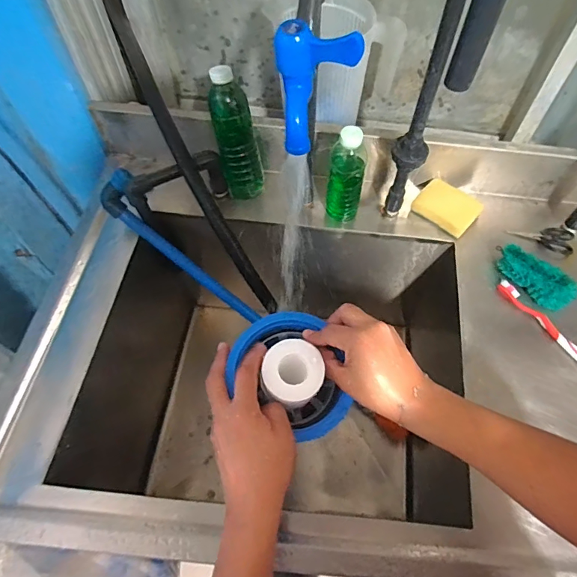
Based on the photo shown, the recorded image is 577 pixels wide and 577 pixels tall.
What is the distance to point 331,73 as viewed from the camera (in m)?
0.603

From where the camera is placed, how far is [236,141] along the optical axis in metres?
0.651

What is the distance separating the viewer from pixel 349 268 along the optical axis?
0.779 metres

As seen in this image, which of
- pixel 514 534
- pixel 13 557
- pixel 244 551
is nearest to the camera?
pixel 244 551

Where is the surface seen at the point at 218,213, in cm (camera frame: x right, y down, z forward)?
(-10.6, -11.6, 65.8)

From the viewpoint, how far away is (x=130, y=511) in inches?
19.89

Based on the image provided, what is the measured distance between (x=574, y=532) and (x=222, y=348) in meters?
0.346

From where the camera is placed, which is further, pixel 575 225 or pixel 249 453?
pixel 575 225

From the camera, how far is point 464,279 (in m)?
0.645

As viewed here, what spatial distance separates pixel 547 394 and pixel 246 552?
0.457m

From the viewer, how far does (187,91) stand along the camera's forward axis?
2.699 feet

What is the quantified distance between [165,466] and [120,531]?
37.1 centimetres

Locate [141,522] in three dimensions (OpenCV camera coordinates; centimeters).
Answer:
(-16.8, 27.0, 49.7)

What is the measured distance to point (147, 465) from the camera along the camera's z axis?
0.832m

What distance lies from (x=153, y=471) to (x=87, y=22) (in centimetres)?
79.5

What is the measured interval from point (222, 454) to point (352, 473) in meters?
0.561

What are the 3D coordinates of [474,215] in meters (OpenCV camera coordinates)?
(0.324, -0.127, 0.695)

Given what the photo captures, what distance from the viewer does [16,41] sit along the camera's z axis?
2.216ft

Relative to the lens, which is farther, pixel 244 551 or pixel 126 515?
pixel 126 515

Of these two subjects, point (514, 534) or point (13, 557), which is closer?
point (514, 534)

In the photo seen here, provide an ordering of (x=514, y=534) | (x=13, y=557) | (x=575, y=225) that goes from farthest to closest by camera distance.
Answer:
(x=575, y=225) > (x=13, y=557) > (x=514, y=534)

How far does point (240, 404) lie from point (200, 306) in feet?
2.244

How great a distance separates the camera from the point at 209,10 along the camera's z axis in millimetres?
690
